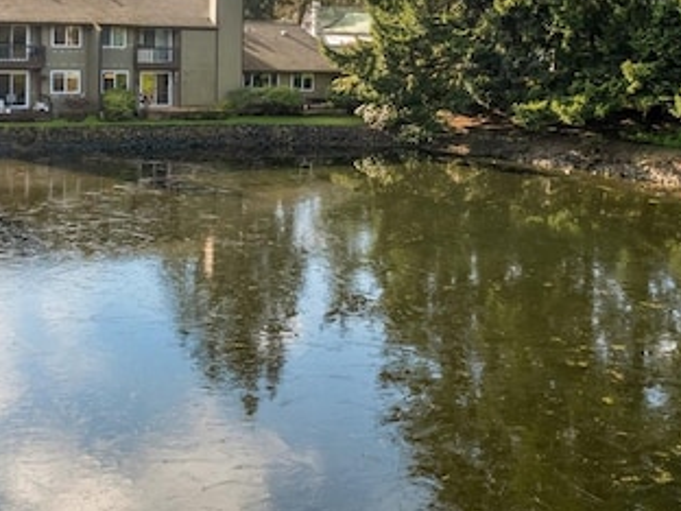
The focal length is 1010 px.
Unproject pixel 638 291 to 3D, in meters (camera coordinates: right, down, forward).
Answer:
(5.43, 0.65, 18.28)

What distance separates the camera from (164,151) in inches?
1587

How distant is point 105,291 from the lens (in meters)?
17.6

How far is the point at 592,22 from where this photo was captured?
125 ft

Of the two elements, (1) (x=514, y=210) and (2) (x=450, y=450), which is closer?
(2) (x=450, y=450)

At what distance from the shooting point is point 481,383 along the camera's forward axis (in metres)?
13.2

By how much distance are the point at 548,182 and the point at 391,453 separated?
24128mm

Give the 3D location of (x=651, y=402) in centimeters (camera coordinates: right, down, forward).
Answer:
(388, 183, 1255)

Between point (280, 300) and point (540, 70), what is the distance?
2486 cm

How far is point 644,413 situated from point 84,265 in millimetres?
11484

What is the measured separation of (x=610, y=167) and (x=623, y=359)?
23.3 meters

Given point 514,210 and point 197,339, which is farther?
point 514,210

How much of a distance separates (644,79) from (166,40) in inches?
912

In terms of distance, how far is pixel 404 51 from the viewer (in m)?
40.2

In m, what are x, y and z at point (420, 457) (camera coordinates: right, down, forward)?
(0.85, 2.14, 10.81)

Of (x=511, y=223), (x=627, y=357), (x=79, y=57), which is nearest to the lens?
(x=627, y=357)

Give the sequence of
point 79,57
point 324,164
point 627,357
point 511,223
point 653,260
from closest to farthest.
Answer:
1. point 627,357
2. point 653,260
3. point 511,223
4. point 324,164
5. point 79,57

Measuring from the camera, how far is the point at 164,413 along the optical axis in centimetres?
1191

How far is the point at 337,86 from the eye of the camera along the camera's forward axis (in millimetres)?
43903

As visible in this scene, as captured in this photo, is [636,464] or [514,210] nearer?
[636,464]

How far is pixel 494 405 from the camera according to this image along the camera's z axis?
488 inches

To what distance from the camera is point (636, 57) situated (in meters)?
36.2

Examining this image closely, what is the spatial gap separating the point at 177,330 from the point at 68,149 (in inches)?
1021
